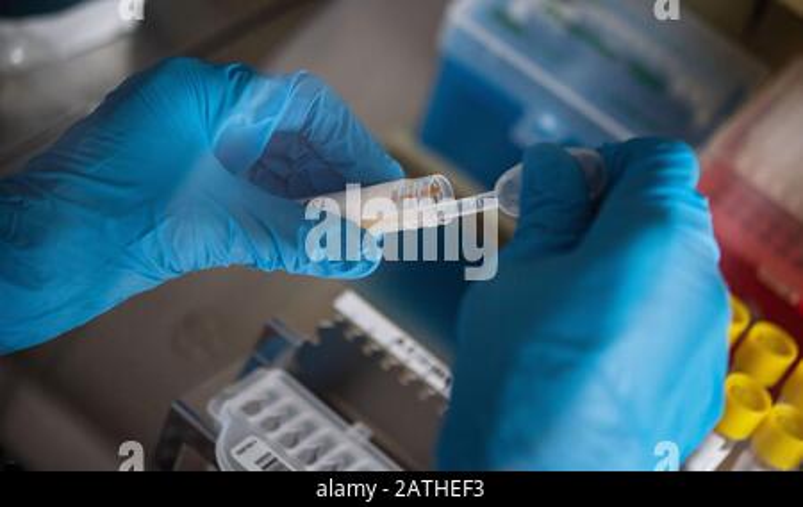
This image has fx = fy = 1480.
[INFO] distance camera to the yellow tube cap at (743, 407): 22.5 inches
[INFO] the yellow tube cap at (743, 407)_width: 0.7 inches
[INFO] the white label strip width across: 0.4 inches
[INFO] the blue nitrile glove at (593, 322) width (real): 3.3 inches
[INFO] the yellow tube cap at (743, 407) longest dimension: 1.0 inches
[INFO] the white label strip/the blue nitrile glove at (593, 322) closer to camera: the blue nitrile glove
